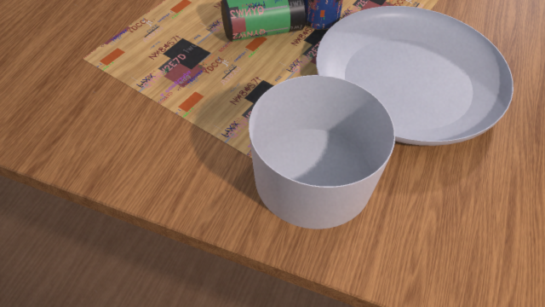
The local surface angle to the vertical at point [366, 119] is 4 deg.
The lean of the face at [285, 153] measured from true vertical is 90 deg.
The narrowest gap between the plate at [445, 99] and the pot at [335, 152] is 1.3 cm.
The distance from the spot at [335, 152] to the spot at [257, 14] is 24.6 cm.
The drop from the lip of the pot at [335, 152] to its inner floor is 9.2 cm.
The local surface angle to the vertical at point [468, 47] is 64 deg.
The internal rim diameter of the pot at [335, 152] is 15.9 cm.
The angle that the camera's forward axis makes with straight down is 37 deg.
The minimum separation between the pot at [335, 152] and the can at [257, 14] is 17.9 cm.
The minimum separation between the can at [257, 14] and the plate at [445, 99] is 3.9 cm.
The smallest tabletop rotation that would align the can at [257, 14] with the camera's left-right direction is 16 deg.
